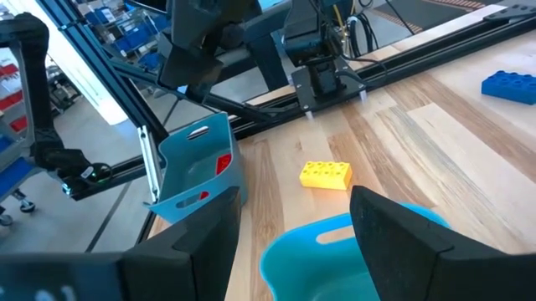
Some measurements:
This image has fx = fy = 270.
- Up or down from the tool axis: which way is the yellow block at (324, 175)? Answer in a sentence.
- For pointing at the yellow block at (324, 175), the required vertical shift in the gripper's frame is down.
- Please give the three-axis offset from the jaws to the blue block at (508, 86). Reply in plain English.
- 12.0 in right, 0.6 in up and 10.6 in forward in the gripper frame.
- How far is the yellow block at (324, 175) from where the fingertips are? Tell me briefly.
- Around 10.2 in to the yellow block at (324, 175).
